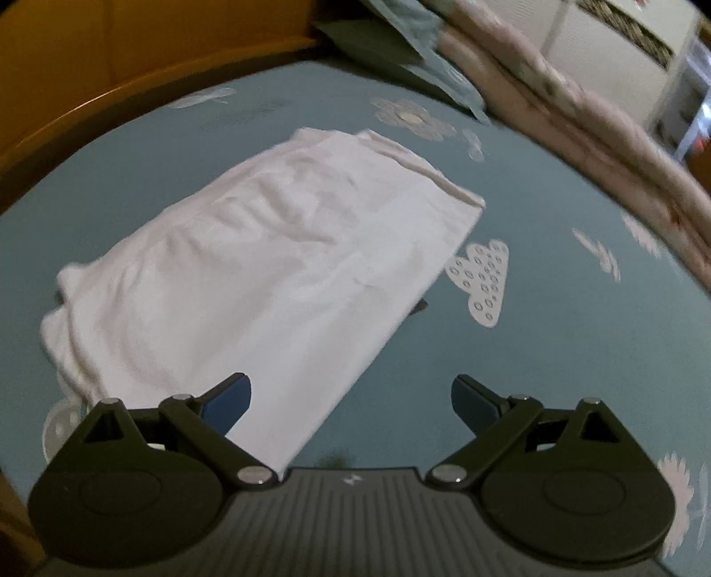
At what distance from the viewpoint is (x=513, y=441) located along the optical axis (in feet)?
0.24

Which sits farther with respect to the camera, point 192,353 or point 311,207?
point 311,207

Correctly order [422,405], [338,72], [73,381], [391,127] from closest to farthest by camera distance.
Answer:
[73,381], [422,405], [391,127], [338,72]

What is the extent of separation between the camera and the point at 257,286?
0.22 m

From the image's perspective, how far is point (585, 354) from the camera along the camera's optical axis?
325 mm

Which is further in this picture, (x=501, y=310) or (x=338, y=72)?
(x=338, y=72)

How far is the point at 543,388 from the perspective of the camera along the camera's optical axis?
0.28m

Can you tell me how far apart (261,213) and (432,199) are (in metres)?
0.19

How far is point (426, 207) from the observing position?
0.34m

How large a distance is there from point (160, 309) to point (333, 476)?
17.7 centimetres

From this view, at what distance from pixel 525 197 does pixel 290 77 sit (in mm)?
446

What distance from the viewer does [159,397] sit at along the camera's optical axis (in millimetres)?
159

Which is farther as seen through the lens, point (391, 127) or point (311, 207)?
point (391, 127)

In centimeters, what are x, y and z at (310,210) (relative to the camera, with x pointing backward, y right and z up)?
(-27.6, -3.5, 7.8)

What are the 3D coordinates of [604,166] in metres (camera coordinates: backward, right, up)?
(-0.587, 0.619, 0.331)

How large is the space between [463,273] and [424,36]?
58.7 cm

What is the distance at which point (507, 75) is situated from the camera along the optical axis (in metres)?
0.58

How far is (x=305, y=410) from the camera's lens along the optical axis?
19.9 centimetres

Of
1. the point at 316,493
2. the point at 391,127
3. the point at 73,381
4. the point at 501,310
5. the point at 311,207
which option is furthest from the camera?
the point at 391,127

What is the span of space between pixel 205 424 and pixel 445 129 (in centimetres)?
59.6

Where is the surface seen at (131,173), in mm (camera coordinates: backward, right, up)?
(-255, -215, 125)

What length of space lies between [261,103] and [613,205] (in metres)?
0.96

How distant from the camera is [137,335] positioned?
0.565 feet
